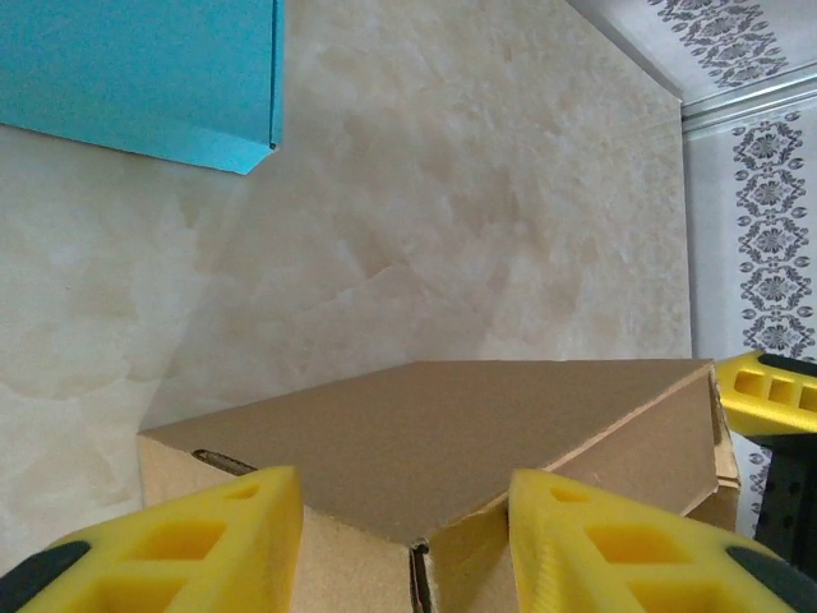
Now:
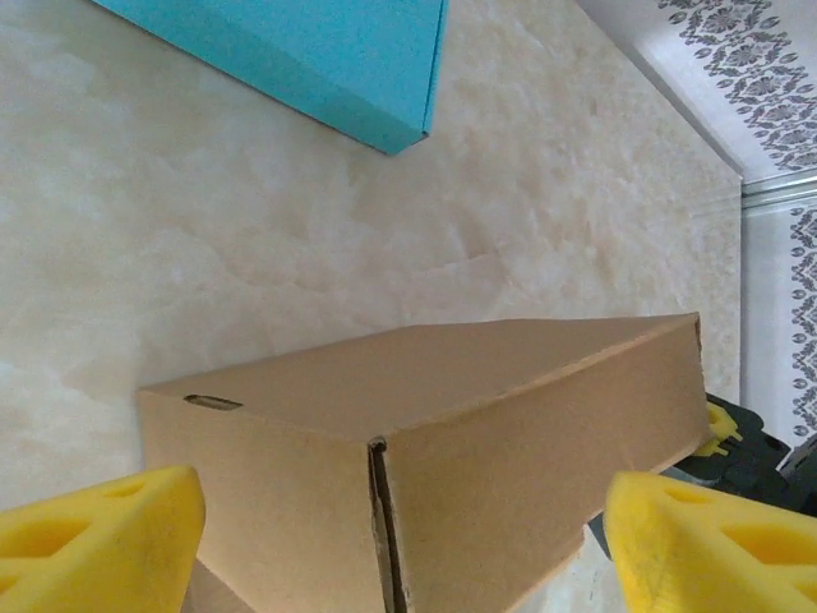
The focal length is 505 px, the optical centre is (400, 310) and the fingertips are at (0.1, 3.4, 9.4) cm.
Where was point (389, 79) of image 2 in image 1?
[224, 89]
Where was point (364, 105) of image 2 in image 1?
[195, 127]
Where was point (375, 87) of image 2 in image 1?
[207, 103]
